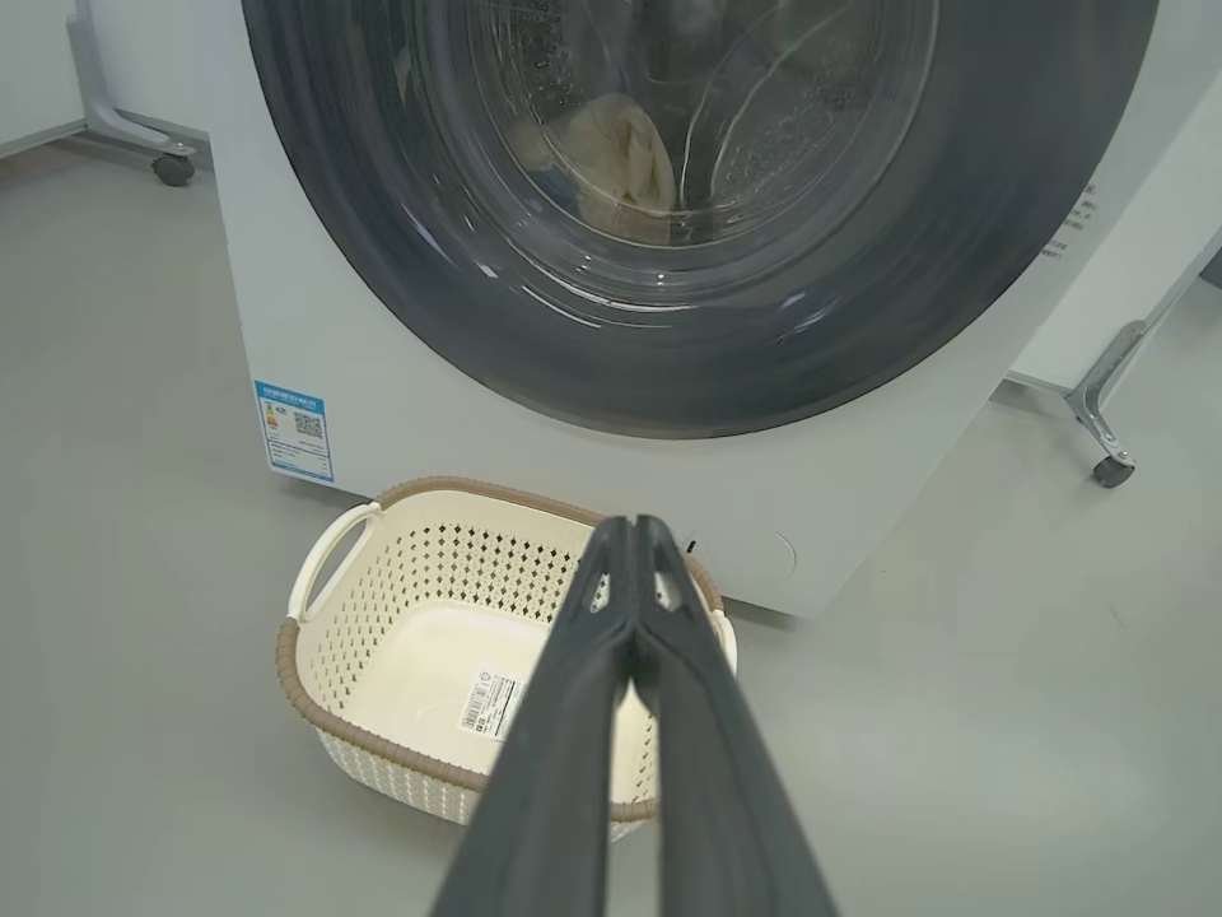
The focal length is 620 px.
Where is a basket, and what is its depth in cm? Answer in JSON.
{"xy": [407, 651], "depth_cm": 54.1}
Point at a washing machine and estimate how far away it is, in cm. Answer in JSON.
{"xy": [849, 182], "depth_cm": 38.9}
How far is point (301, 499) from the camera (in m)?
0.639
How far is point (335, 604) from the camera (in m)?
0.448
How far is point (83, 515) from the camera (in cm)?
56.6
